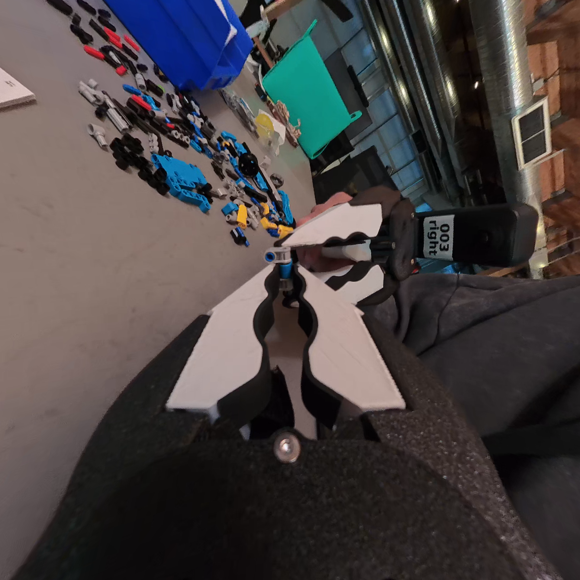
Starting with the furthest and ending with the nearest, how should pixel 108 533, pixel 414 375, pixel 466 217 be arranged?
pixel 466 217 > pixel 414 375 > pixel 108 533

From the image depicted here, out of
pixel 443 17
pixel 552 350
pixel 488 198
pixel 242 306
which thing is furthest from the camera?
pixel 488 198

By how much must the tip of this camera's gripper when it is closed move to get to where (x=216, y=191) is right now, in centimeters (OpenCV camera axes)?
(-8.4, -9.8, 12.7)

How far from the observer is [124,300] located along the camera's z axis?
13.9cm

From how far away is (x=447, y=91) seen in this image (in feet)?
13.927

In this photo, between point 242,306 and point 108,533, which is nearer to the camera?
point 108,533

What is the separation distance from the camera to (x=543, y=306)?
0.292m

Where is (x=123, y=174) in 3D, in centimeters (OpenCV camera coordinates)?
(-12.5, -8.7, 18.2)

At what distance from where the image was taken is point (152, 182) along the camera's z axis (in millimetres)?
198

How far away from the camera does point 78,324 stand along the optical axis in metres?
0.116

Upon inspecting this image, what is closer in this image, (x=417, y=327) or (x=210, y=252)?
(x=210, y=252)

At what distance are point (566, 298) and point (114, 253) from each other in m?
0.455

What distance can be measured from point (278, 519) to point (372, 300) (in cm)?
17.9

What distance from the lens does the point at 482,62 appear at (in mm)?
2770

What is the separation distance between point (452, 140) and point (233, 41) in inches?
232.91

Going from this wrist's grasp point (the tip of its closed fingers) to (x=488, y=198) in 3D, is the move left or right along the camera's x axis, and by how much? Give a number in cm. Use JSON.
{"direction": "right", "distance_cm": 395.3}

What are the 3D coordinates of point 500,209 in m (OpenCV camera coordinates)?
(0.146, -0.056, 0.168)

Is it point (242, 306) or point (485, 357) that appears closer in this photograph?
point (242, 306)

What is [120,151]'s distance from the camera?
180mm

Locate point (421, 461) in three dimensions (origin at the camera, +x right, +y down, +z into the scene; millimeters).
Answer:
(28, 37, 52)

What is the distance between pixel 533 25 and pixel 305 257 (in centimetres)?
464.0

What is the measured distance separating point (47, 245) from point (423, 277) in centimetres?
43.9

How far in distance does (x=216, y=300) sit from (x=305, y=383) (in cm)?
14.4

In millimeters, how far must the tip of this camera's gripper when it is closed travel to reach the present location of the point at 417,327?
288

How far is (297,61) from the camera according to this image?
41.15 inches

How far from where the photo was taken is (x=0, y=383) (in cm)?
8.8

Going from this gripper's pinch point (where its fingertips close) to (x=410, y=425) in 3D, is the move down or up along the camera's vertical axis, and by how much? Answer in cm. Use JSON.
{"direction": "down", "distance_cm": 4.8}
